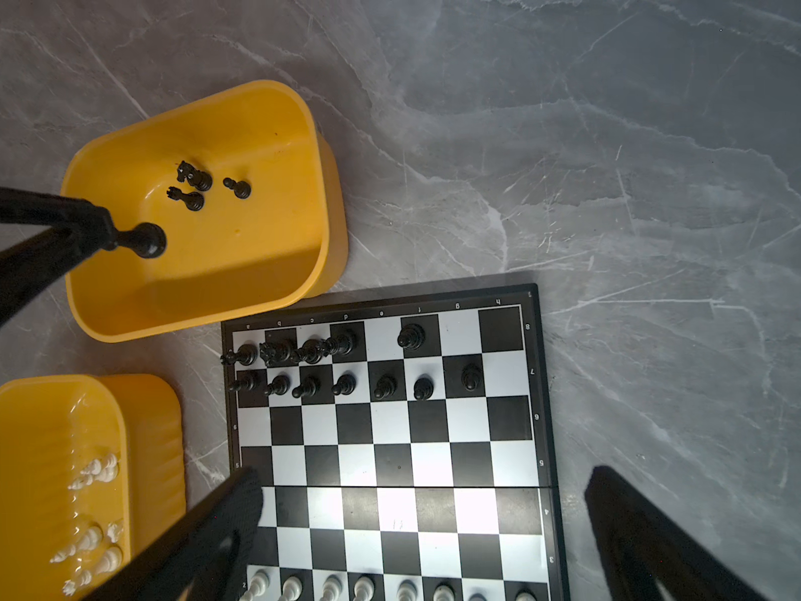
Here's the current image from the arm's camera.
> How far does the hand have to reach forward to get level with the black pawn at column 345, row 384, in millimetres?
151 millimetres.
> How far does the hand have to reach forward to get level with the board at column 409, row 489, in millimetres?
114 millimetres.
> How far does the hand have to reach forward to get level with the black chessman at column 245, row 355, in millimetres?
180 millimetres.
> Right or left: which way to slide the gripper toward the black pawn at column 345, row 384?
Left.
> From the jaws, how far left or right is the board, in millimetres?
Left by 9 millimetres.
